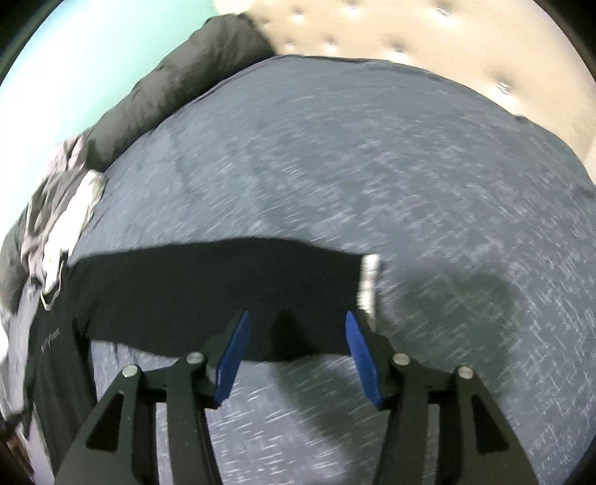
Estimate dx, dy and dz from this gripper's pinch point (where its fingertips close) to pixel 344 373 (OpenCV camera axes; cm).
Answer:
(2.8, 3.3, -0.5)

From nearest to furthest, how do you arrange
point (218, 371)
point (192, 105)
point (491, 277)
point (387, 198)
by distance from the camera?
point (218, 371) < point (491, 277) < point (387, 198) < point (192, 105)

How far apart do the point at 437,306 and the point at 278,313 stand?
0.350 ft

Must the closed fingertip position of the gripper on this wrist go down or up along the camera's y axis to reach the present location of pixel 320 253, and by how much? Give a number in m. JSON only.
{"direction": "up", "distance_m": 0.040}

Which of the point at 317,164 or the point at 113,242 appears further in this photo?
the point at 113,242

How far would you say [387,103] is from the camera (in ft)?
0.773

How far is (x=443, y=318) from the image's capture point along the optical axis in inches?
4.65

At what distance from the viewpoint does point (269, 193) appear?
224mm

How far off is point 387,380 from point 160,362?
20.5cm

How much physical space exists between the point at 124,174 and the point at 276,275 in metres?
0.582

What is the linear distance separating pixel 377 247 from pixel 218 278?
13.1cm

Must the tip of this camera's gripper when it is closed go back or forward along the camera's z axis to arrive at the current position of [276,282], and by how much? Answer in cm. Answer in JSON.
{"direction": "forward", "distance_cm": 3.8}

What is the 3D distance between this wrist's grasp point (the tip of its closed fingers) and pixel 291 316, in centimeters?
2.3

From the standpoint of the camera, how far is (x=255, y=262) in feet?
0.603

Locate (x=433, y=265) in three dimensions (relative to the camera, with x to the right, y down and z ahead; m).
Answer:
(0.092, 0.005, 0.135)

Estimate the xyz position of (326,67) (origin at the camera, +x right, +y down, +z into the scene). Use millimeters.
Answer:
(65, -407, 362)

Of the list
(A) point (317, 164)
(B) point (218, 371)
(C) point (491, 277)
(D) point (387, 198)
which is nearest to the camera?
(B) point (218, 371)

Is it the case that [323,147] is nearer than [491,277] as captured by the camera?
No

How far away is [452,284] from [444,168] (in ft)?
0.365

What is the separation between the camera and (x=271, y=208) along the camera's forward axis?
0.693 feet

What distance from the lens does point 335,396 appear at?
0.119m

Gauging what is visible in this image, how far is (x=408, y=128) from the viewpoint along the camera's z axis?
0.664 feet

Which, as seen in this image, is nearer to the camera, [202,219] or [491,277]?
[491,277]

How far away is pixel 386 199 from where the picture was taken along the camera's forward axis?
0.562 ft

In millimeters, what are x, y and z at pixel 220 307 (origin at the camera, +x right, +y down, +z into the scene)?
(-61, 40, 174)

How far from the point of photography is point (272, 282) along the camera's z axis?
0.554ft

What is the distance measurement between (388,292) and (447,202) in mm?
91
